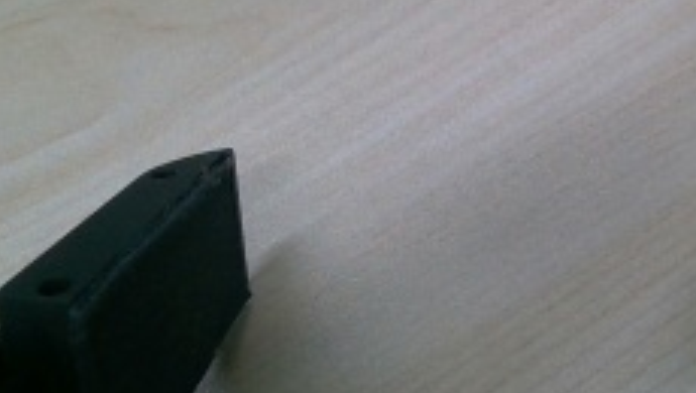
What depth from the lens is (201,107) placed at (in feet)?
0.414

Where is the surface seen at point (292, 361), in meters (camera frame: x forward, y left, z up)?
(0.106, 0.008, -0.025)

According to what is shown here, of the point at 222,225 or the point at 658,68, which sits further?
the point at 658,68

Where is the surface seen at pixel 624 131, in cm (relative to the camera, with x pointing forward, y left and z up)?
(11.0, -4.9, 1.1)

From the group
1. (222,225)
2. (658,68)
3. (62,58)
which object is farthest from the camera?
(62,58)

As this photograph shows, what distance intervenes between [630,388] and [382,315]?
0.130 feet

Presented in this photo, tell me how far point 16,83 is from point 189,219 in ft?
0.239

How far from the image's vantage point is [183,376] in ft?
0.271

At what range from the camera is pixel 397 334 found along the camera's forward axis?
105 mm

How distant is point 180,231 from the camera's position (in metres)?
0.080

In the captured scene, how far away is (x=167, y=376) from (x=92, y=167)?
0.189 ft

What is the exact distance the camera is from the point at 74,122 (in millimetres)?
129

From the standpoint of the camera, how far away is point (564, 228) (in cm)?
10.5

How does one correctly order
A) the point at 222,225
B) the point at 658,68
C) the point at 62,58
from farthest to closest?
the point at 62,58, the point at 658,68, the point at 222,225

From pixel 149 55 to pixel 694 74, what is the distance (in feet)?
0.338

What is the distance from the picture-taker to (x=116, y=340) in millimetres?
70

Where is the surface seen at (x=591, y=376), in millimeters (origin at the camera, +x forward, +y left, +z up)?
(97, -37, -27)

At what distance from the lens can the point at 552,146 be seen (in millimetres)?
111

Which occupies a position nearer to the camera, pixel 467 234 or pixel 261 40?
pixel 467 234

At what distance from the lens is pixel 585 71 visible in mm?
115

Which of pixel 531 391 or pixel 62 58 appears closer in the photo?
pixel 531 391

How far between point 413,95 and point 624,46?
0.041 metres
